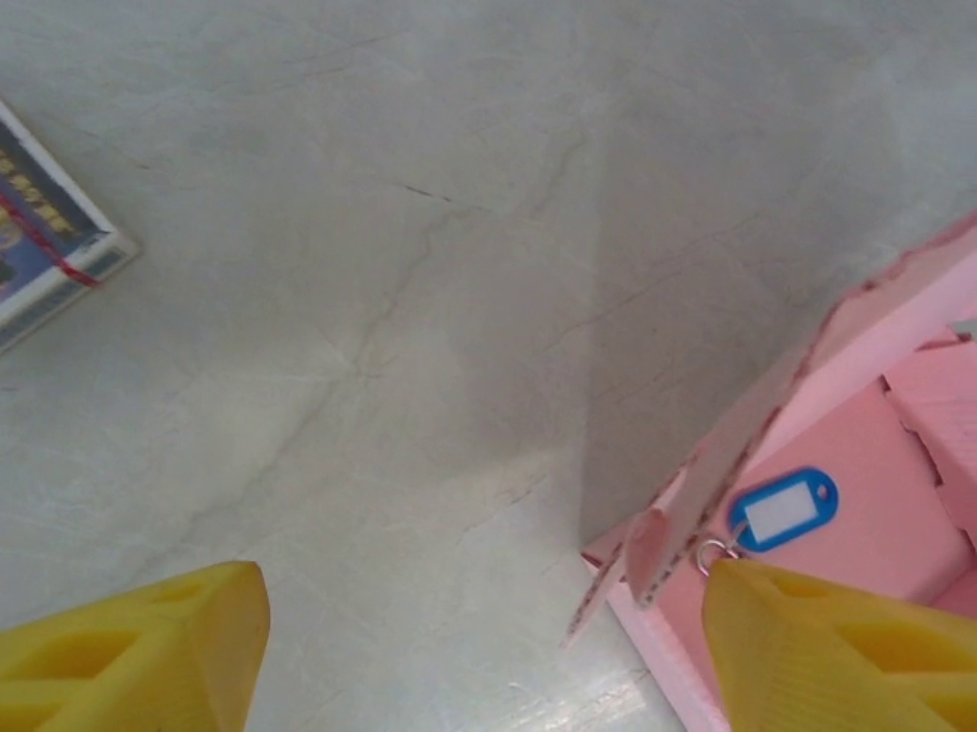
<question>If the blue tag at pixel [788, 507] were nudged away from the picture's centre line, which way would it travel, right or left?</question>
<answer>right</answer>
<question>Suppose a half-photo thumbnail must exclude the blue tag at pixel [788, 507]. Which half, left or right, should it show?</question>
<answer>left</answer>
